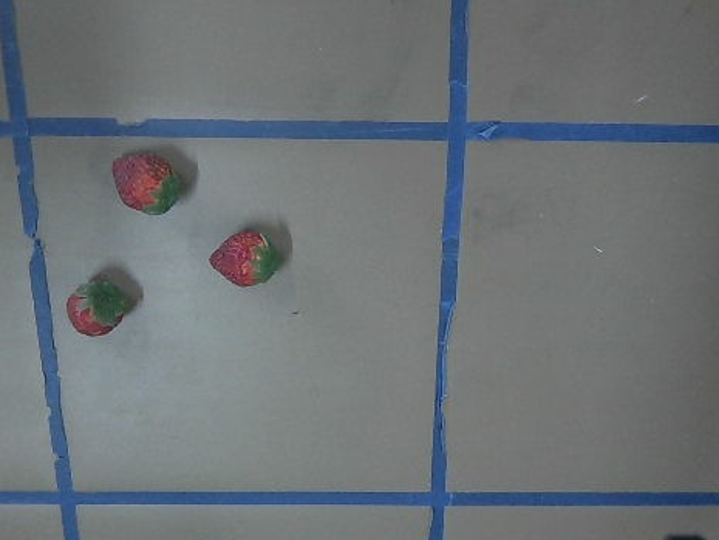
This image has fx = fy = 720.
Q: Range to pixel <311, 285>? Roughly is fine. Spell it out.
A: Four hundred twenty-eight millimetres
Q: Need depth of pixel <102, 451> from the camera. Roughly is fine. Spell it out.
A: Four hundred fifty-nine millimetres
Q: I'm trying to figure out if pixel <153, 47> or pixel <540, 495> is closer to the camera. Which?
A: Pixel <153, 47>
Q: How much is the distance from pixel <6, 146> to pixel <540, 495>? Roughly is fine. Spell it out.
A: Three hundred eighty-six millimetres
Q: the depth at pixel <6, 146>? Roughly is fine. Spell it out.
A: Four hundred nine millimetres
